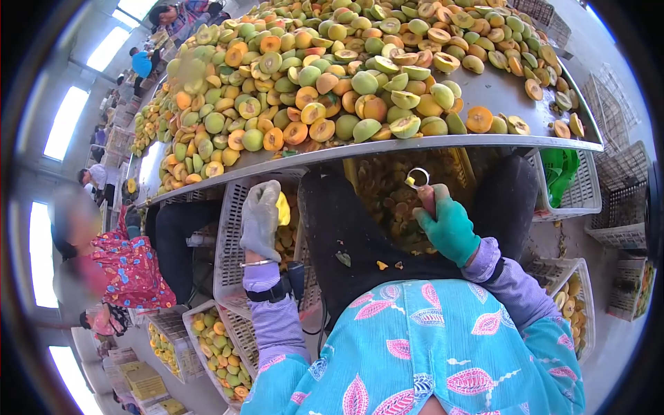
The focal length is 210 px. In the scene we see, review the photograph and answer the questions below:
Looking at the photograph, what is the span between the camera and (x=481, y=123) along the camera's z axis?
12.96 inches

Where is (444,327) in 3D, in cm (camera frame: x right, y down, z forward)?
(11.9, 12.8, 19.4)

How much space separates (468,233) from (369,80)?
1.135 ft

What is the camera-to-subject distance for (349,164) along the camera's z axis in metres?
0.587

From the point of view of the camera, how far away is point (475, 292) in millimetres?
233

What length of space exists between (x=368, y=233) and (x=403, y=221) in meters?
0.151

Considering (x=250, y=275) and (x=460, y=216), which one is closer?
(x=460, y=216)

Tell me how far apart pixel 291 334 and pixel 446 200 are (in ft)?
1.103

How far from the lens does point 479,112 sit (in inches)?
13.00

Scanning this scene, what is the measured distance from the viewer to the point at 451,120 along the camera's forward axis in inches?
13.43

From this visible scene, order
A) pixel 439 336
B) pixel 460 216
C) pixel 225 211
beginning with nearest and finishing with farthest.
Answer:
pixel 439 336 < pixel 460 216 < pixel 225 211

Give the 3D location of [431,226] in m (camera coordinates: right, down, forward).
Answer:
(0.140, 0.018, 0.299)

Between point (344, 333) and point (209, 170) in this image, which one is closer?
point (344, 333)

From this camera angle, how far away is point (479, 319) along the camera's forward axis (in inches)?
7.58

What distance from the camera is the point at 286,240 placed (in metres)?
0.776

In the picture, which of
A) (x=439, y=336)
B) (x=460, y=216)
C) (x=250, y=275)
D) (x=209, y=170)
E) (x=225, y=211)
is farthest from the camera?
(x=225, y=211)

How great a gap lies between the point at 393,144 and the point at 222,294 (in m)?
0.753

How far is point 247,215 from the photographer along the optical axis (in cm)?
32.6

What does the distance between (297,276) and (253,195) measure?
164 millimetres

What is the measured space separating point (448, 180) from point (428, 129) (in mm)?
230

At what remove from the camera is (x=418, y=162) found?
59.6 centimetres

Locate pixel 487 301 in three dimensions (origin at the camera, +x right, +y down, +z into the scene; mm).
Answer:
(202, 119, 219)
